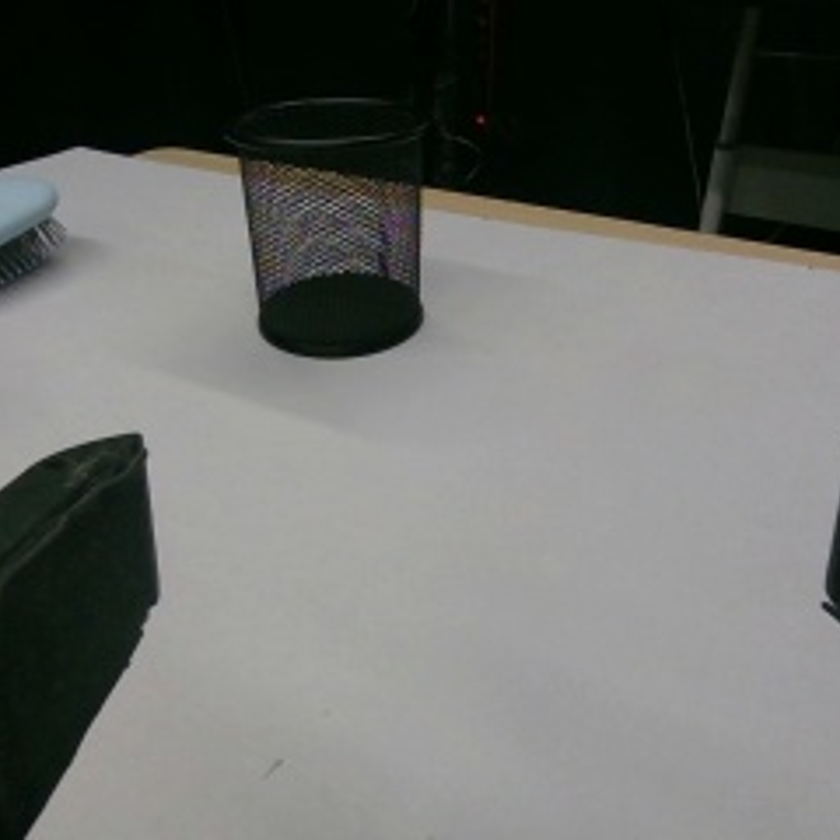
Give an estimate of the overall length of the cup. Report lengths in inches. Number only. 4.7
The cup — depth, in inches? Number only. 11.7
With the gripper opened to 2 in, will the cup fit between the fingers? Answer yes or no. no
